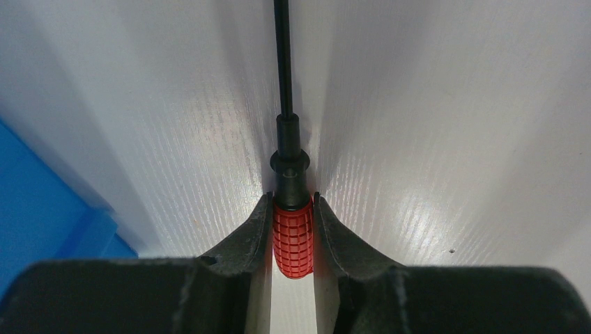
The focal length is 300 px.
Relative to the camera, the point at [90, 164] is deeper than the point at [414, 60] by 33 mm.
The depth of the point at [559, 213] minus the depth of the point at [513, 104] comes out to 46 mm.
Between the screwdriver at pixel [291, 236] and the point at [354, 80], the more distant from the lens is the screwdriver at pixel [291, 236].
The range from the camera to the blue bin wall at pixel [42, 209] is 130 mm.
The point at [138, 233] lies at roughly 173 mm from the camera.
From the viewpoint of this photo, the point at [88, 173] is 140 mm away.
